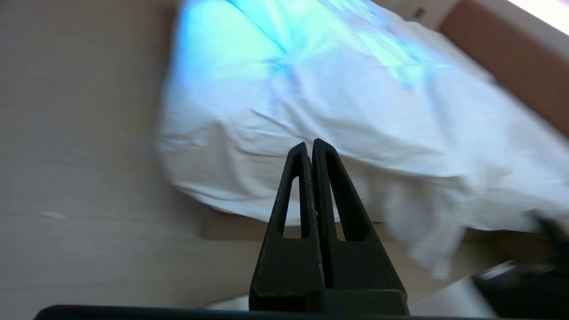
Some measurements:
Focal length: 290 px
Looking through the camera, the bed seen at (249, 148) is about 64.8 centimetres away.
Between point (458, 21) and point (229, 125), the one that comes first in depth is point (229, 125).
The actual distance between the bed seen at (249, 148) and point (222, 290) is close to 51.9 centimetres.
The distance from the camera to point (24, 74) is 109.7 centimetres.
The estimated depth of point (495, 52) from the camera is 207.5 centimetres.
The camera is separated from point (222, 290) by 90.6 centimetres.
